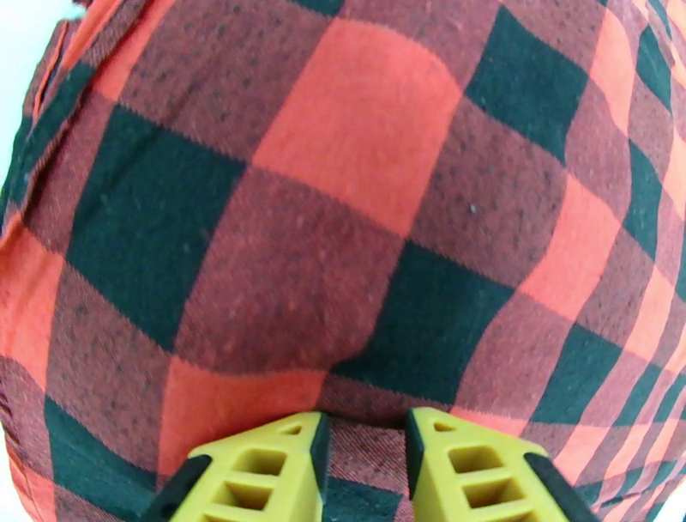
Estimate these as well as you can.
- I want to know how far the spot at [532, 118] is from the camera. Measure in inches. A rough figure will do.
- The depth is 3 inches.
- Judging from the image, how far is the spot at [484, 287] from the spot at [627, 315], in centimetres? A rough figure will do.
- 8 centimetres or so.
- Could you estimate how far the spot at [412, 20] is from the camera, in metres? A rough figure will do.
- Roughly 0.08 metres.
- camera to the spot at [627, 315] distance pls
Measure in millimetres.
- It's 113 millimetres away.
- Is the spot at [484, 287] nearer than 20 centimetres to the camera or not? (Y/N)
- Y
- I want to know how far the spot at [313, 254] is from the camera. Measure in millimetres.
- It's roughly 81 millimetres from the lens.
